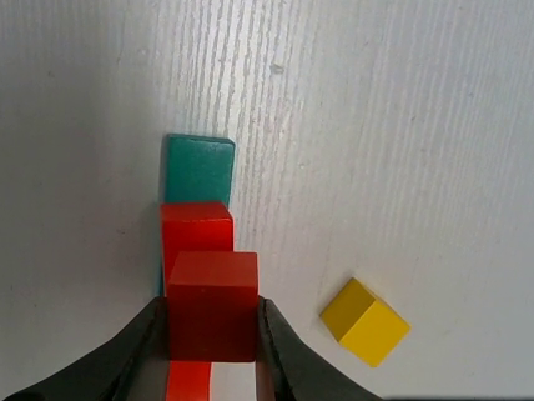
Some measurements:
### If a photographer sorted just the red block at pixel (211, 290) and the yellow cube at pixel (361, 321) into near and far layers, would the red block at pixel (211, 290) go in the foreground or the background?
the foreground

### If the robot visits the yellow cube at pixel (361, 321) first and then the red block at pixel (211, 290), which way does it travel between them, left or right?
left

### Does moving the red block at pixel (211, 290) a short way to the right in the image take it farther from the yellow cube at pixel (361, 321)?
no

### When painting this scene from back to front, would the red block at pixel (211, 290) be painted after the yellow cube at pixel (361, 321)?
yes

